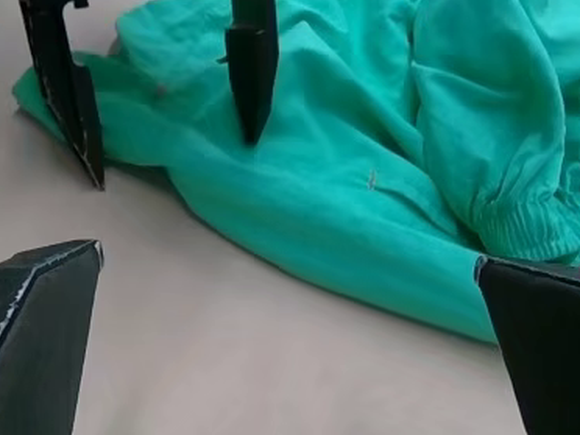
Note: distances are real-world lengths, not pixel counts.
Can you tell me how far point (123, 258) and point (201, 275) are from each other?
0.030 metres

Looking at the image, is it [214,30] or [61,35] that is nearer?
[61,35]

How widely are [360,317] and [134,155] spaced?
110mm

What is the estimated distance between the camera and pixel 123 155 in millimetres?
240

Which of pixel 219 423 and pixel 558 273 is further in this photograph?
pixel 219 423

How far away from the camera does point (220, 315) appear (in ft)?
0.741

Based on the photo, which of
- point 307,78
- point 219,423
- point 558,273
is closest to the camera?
point 558,273

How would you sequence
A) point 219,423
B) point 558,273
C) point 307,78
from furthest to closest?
1. point 307,78
2. point 219,423
3. point 558,273

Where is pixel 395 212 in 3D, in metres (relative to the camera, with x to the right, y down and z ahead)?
(0.043, -0.002, 0.255)

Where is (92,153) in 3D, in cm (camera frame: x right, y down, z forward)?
(-7.3, -2.4, 22.5)

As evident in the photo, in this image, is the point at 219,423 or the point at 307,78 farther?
the point at 307,78

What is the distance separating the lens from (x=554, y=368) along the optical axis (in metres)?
0.082

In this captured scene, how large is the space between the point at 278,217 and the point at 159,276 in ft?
0.163

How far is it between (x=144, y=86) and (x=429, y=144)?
12.5 cm

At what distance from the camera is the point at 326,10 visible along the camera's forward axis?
322 millimetres

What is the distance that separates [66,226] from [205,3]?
0.138 m

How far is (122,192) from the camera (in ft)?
0.793

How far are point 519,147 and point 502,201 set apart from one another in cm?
2.6

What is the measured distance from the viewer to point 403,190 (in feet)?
0.851

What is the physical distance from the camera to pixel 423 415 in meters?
0.231

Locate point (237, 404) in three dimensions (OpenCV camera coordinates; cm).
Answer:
(-1.8, 6.4, 20.7)

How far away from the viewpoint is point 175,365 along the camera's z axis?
20.7cm

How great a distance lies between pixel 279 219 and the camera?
0.765ft
